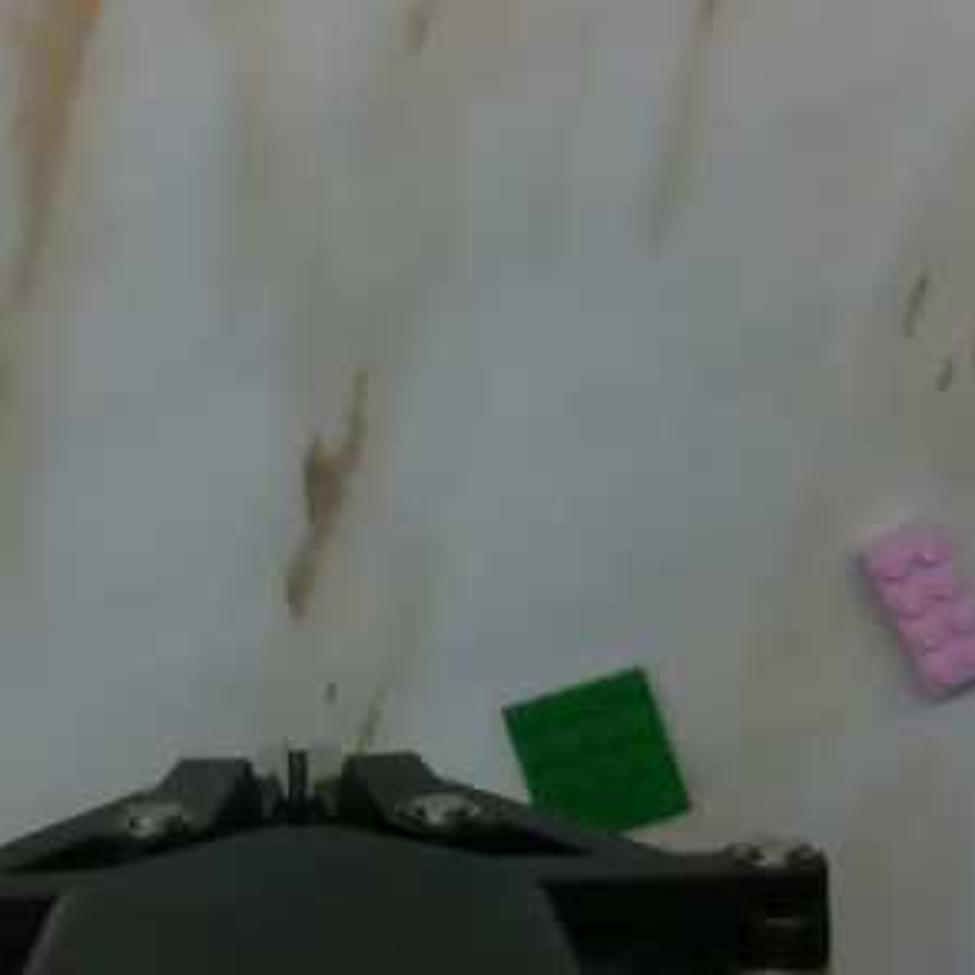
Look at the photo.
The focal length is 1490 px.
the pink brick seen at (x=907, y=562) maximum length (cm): 3.4
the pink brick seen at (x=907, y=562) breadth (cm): 1.6
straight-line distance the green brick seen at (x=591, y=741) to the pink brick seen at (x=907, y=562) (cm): 7.6
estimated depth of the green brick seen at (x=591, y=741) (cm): 32.6
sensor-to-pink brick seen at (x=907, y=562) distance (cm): 31.4
